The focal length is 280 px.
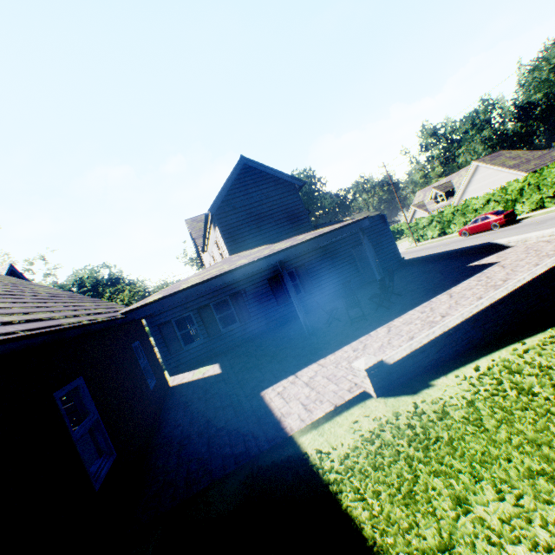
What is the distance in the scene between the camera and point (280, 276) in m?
15.9

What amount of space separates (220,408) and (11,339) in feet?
17.1

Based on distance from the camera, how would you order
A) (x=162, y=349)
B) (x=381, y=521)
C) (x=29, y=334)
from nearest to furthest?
(x=381, y=521) < (x=29, y=334) < (x=162, y=349)

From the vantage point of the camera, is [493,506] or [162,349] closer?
[493,506]

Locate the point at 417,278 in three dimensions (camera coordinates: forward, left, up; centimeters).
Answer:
(1267, -640, -6)

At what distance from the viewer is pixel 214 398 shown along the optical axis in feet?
27.2

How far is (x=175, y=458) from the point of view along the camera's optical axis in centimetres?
583

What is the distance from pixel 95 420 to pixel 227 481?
8.61 feet

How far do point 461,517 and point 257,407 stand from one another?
178 inches

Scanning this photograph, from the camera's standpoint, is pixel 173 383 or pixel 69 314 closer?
pixel 69 314

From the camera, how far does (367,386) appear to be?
17.9 ft

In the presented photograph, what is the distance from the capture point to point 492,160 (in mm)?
37375

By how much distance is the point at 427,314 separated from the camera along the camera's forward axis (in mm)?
7984

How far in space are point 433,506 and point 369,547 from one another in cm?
78

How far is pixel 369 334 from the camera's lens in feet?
27.2

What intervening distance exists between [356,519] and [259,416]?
3.27 meters

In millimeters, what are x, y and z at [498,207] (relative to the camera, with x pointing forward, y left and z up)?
(28500, -22666, 7170)

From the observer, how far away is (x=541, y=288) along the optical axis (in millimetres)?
6840

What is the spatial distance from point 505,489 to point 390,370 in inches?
106

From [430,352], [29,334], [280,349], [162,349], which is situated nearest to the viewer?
[29,334]

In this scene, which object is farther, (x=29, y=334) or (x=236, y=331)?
(x=236, y=331)

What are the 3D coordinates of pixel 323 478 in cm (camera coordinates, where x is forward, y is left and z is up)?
(389, -64, -281)

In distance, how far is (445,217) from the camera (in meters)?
34.3
